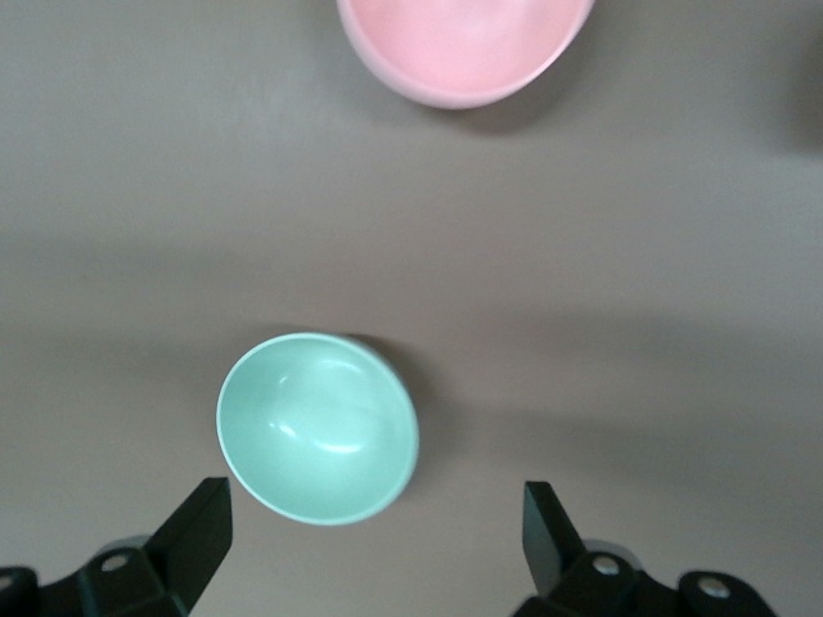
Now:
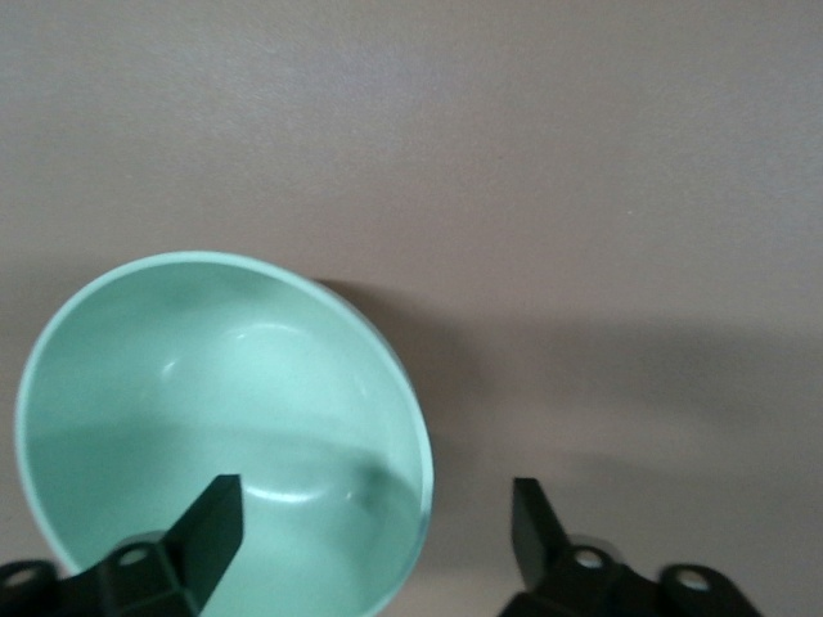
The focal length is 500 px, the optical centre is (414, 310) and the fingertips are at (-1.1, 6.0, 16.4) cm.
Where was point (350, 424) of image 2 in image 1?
[374, 411]
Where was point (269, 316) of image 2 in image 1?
[330, 357]
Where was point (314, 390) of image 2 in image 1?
[356, 393]
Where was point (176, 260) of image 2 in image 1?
[282, 339]
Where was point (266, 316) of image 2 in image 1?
[329, 357]
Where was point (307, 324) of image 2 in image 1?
[350, 361]
